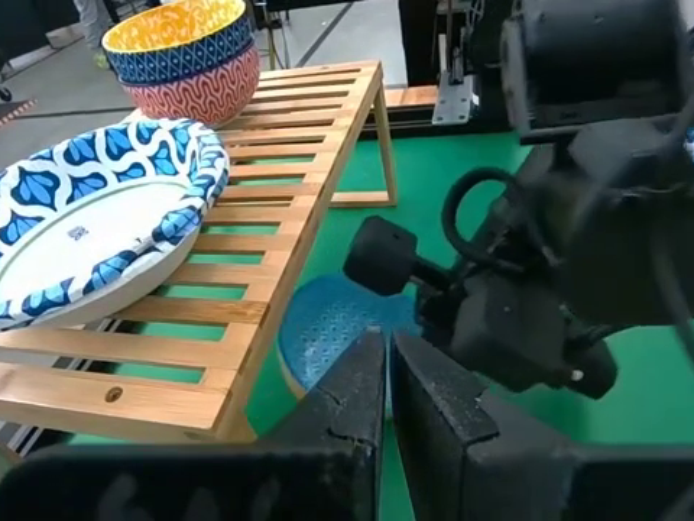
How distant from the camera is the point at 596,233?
169mm

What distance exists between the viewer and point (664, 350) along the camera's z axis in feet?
1.21

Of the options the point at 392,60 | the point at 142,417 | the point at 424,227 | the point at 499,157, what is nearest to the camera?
the point at 142,417

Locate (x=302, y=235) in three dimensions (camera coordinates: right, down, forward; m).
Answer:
(-0.027, -0.015, 0.285)

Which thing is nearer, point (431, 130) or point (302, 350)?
point (302, 350)

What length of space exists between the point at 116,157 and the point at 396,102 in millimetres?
573

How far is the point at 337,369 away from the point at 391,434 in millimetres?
297

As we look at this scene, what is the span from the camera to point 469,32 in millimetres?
562

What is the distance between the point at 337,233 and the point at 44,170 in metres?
0.32

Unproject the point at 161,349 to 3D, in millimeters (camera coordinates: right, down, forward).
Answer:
(-93, 44, 232)

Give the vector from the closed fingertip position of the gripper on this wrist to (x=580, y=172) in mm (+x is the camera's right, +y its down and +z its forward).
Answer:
(83, -55, 76)

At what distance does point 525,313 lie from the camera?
24.8 cm

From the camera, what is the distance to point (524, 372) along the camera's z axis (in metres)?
0.24

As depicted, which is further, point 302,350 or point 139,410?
point 302,350

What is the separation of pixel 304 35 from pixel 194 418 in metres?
3.95

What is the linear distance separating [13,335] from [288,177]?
0.632 ft

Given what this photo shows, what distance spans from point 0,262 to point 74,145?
0.09 metres

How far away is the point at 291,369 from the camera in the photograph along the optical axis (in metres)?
0.38

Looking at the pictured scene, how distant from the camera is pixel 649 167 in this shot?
6.19 inches

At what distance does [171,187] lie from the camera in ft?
1.03

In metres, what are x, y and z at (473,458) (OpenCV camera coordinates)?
(0.015, 0.023, 0.055)

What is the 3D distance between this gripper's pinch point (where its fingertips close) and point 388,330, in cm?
27.8

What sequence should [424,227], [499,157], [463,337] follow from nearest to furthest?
1. [463,337]
2. [424,227]
3. [499,157]

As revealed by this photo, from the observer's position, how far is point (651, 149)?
0.515 ft

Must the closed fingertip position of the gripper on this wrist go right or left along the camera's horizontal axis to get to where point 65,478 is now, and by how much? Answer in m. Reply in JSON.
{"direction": "left", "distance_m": 0.031}

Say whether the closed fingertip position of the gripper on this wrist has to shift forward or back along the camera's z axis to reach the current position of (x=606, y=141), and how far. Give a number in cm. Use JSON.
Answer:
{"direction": "forward", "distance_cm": 6.4}

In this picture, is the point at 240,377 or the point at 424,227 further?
the point at 424,227
